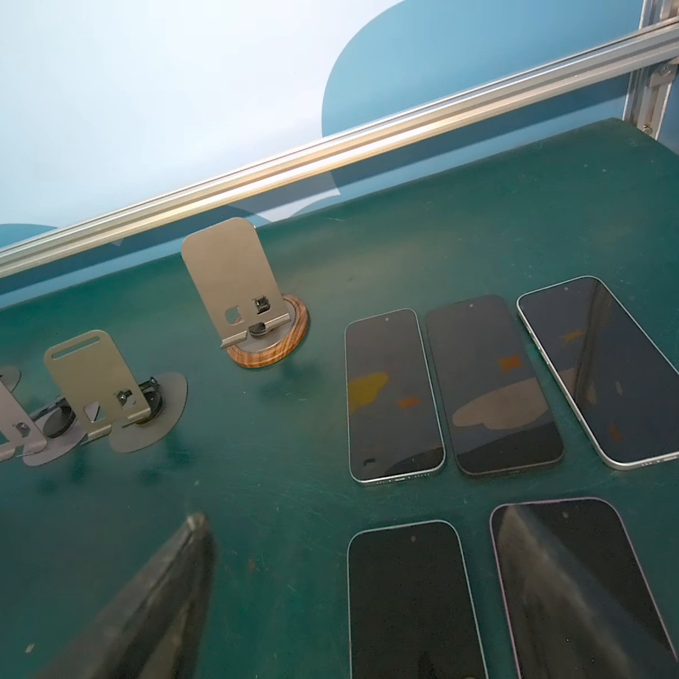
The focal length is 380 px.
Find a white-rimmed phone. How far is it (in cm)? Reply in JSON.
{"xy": [410, 600], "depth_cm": 21.9}
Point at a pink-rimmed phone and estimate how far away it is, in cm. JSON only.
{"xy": [580, 587], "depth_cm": 6.7}
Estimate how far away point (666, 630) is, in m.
0.183
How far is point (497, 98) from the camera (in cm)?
45.4
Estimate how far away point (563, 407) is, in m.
0.272
